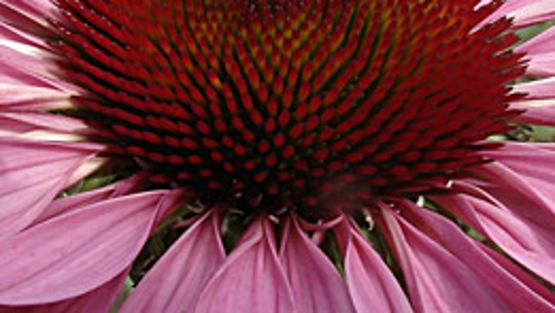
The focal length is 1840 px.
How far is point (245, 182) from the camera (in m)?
0.165
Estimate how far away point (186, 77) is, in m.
0.166
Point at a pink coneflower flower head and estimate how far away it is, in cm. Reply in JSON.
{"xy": [292, 145], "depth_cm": 16.4}
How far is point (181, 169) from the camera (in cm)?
16.5
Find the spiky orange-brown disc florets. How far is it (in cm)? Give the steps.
Location: (281, 52)
Edge pixels: (60, 18), (511, 81)
Size in the image = √((511 − 60)² + (81 − 18)²) = 455 px
True size ≈ 4.2 cm
Depth = focal length × true size / size in the image = 1840 × 4.2 / 455 = 17.0 cm
